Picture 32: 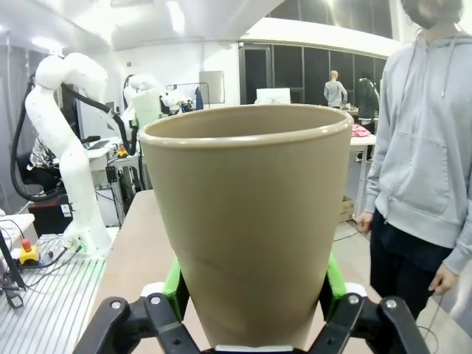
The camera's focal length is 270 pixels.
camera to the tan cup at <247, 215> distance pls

about 7 cm

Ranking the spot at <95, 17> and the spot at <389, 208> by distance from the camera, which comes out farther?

the spot at <95, 17>

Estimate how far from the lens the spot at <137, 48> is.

about 520 cm

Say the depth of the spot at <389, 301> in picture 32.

about 8 cm

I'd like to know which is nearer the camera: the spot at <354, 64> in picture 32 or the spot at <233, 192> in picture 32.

the spot at <233, 192> in picture 32

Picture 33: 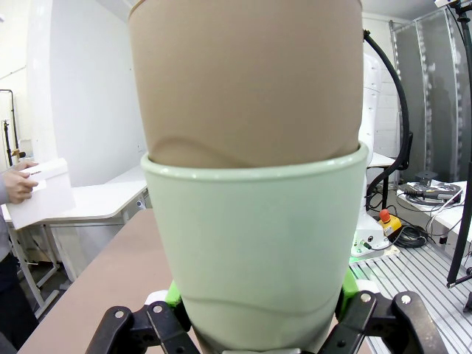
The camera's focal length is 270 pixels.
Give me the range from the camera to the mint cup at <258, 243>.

about 7 cm

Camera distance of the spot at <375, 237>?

about 81 cm

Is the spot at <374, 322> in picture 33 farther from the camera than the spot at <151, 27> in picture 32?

no

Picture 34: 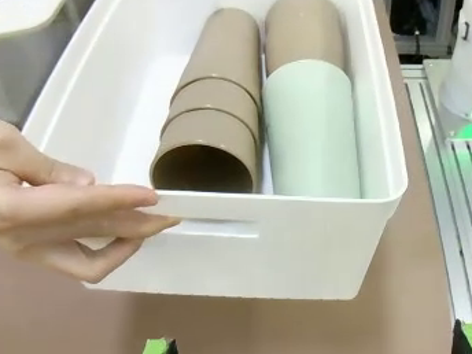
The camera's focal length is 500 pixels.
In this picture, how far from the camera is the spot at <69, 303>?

about 57 cm

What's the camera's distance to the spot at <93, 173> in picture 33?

about 219 cm

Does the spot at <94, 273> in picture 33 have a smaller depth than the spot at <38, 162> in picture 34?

no

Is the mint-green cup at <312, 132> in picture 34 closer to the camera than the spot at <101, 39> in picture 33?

yes

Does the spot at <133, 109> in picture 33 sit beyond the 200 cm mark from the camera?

yes

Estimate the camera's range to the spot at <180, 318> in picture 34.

about 54 cm

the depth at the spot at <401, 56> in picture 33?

about 315 cm

